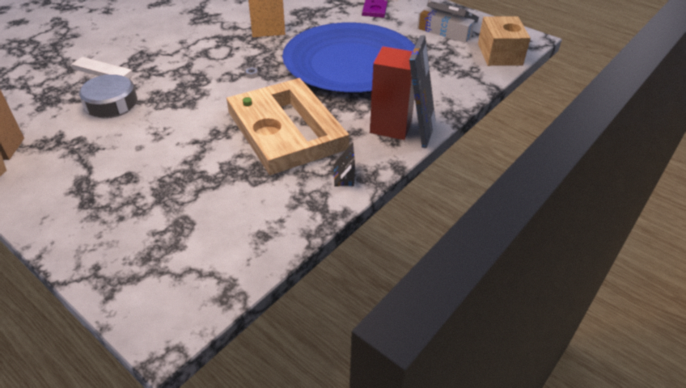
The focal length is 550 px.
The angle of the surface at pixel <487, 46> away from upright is 1 deg.
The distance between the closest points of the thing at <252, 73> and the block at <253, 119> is 8 cm.
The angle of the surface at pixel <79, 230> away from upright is 90 deg.
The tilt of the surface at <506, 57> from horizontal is 90 deg.
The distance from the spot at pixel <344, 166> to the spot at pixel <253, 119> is 17 cm.
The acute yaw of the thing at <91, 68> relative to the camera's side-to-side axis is 23 deg.
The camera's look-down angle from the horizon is 44 deg.
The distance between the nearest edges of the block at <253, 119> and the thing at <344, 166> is 2 cm.
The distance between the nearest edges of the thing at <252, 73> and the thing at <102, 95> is 19 cm.
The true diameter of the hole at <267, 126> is 4 cm.
